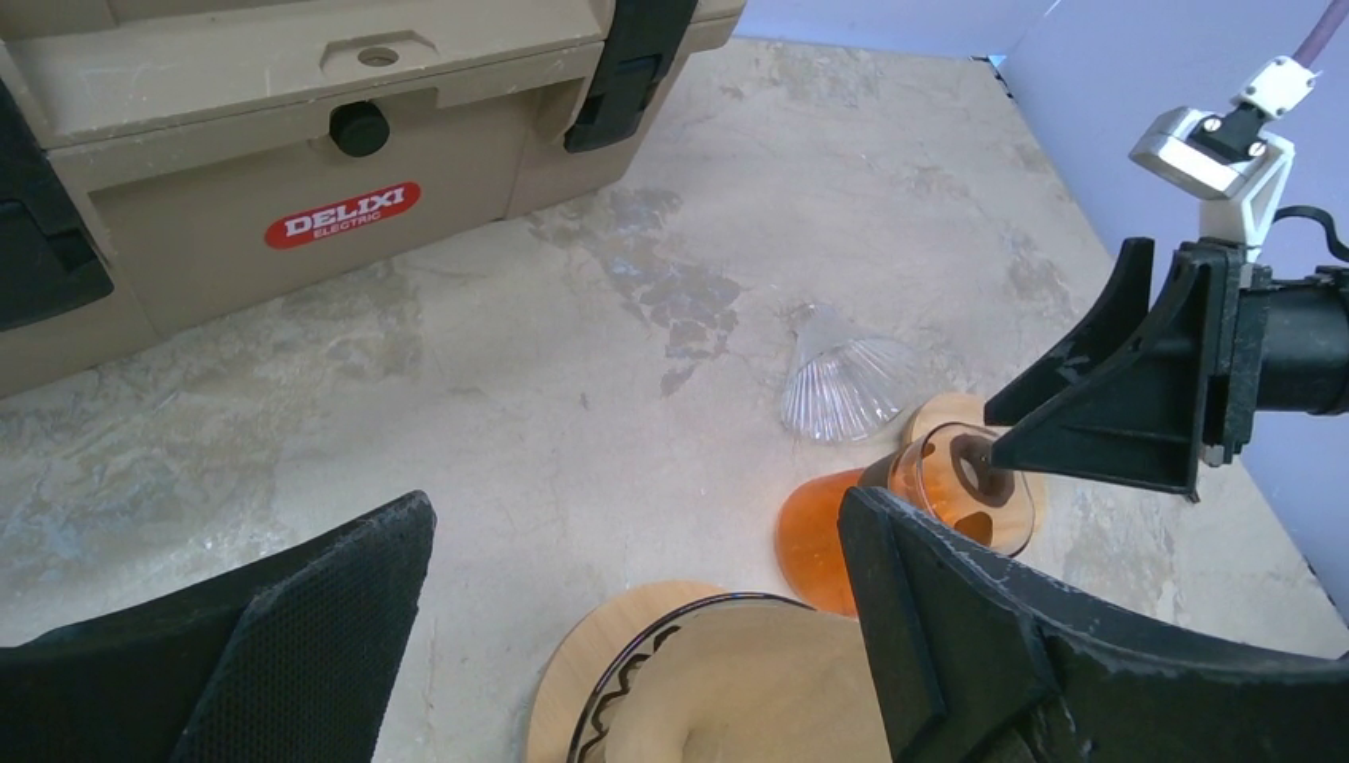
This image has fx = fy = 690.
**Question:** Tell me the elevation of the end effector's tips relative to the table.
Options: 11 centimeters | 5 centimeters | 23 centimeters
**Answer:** 23 centimeters

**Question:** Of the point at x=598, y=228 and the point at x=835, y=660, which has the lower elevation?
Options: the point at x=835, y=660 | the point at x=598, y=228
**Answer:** the point at x=598, y=228

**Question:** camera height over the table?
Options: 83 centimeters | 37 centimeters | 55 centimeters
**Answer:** 37 centimeters

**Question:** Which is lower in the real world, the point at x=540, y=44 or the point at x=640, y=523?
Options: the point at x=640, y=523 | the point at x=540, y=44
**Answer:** the point at x=640, y=523

